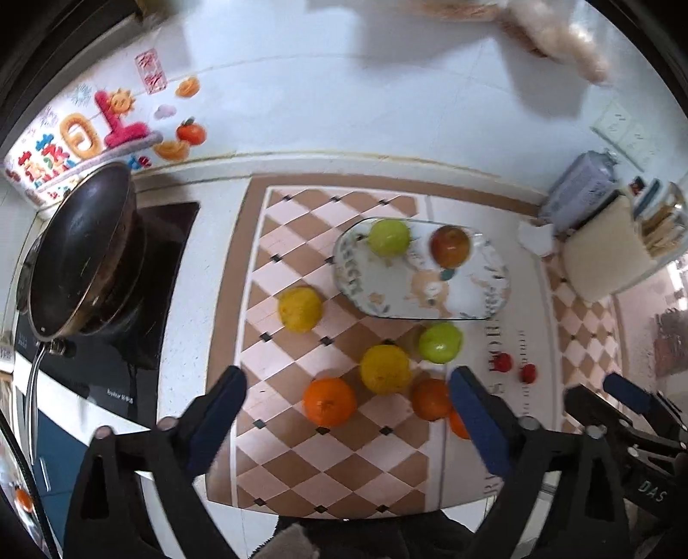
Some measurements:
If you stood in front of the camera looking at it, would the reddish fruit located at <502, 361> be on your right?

no

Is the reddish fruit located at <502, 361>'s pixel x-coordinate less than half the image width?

no

